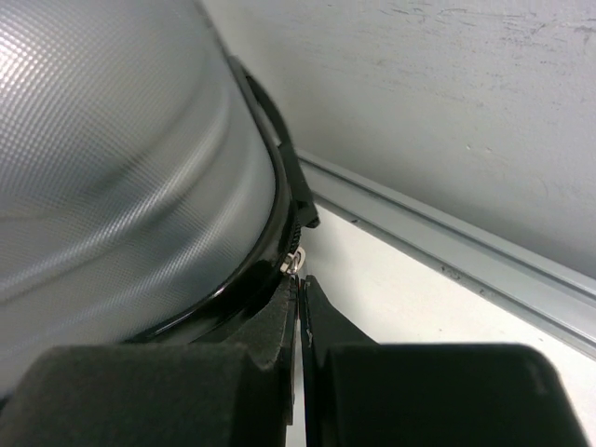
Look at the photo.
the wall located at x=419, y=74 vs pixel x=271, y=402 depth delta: 187 mm.
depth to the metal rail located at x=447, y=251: 266 mm.
